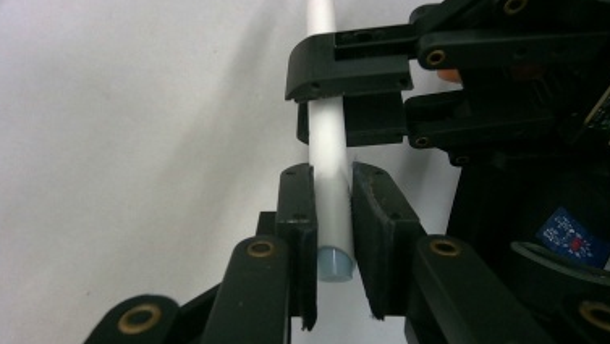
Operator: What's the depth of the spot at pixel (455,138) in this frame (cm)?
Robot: ~13.5 centimetres
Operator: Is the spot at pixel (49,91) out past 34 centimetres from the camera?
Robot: No
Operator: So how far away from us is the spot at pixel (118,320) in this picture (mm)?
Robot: ~55 millimetres
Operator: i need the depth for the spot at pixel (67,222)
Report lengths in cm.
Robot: ~15.2 centimetres
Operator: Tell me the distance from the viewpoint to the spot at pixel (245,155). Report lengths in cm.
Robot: ~17.9 centimetres
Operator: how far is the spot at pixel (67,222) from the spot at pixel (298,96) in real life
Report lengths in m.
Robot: ~0.121 metres
